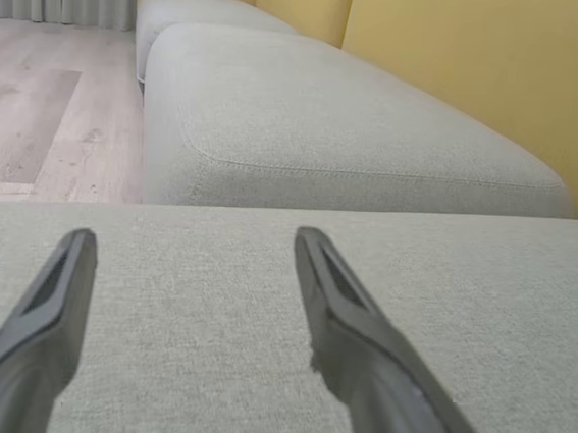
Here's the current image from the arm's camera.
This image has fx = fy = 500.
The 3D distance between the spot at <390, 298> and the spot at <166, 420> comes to 6.0 inches.
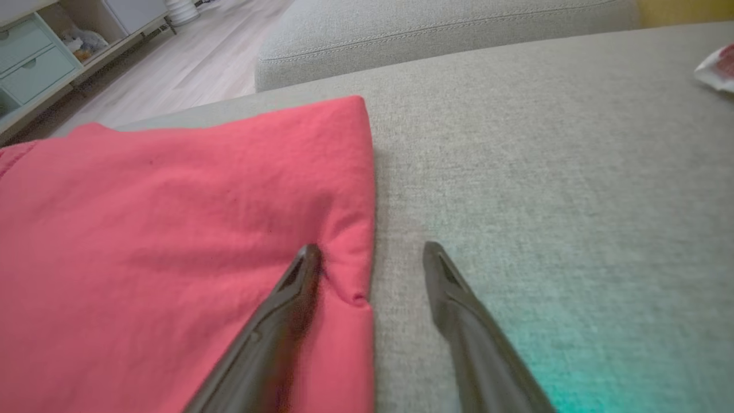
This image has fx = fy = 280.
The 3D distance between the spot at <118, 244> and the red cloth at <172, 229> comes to 0.7 inches.
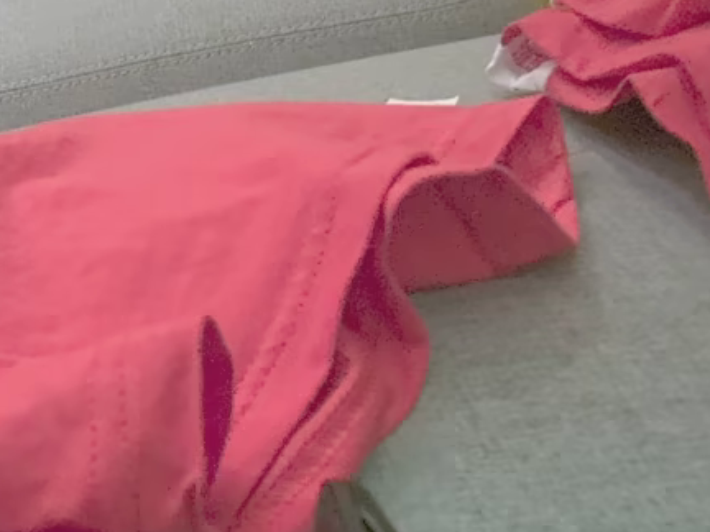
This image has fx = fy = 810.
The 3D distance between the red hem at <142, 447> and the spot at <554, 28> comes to 8.3 inches.
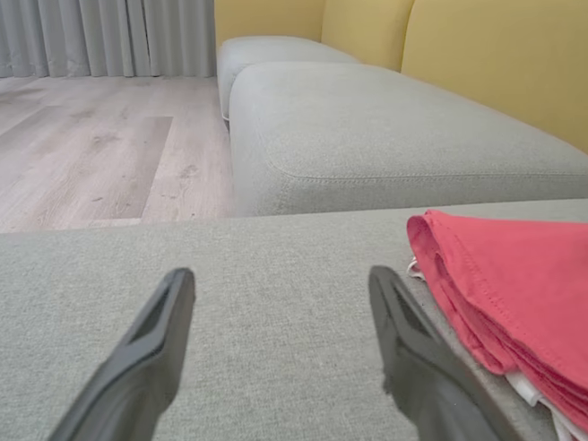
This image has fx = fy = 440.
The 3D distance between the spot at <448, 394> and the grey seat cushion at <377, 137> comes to 24.9 inches.
